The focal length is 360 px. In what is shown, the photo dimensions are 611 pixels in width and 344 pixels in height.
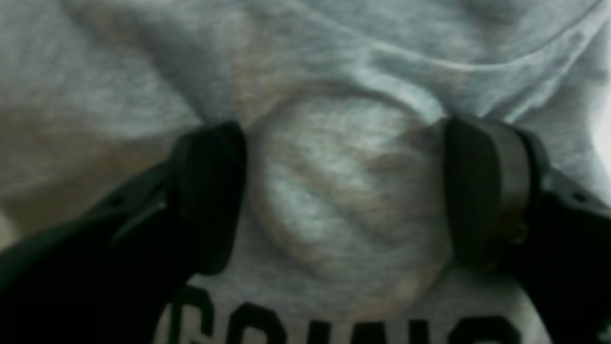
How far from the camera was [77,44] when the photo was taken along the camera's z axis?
0.357 ft

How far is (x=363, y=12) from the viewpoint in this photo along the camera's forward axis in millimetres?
93

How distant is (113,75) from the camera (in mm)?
107

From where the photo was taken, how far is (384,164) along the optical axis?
9.2cm

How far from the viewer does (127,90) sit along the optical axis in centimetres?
10.7

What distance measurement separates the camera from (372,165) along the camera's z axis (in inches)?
3.62
